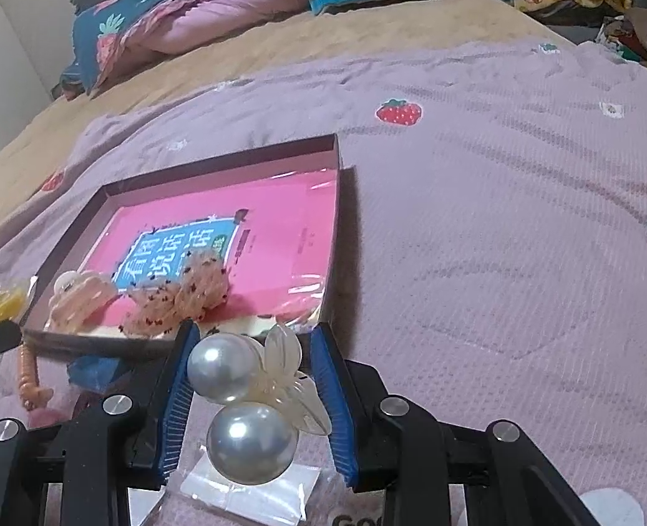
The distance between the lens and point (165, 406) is 0.08 metres.
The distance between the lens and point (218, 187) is 0.41 metres.
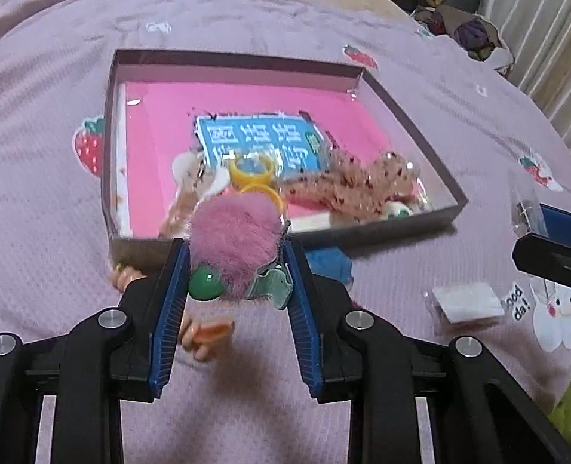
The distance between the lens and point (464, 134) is 0.47 metres.
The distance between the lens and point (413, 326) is 0.26 metres.
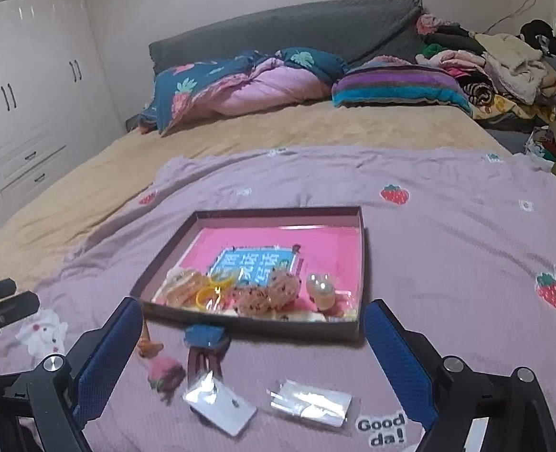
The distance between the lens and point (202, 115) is 1.39 metres.
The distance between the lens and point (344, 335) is 0.30 metres.
